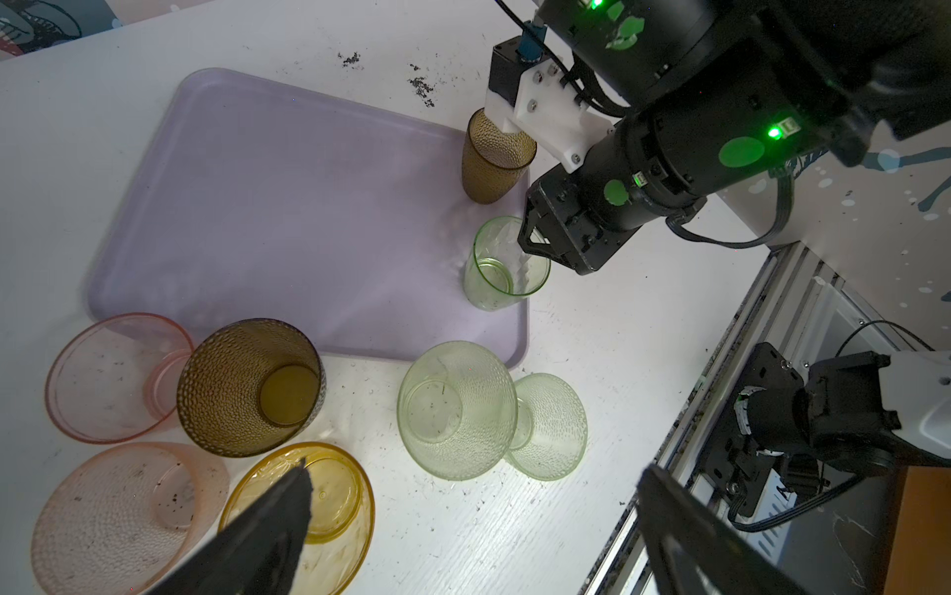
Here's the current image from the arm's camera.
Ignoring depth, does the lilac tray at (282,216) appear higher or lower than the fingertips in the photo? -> higher
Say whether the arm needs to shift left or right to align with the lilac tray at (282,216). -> left
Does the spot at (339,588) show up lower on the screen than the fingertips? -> yes
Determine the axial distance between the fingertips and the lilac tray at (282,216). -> 10.7 inches
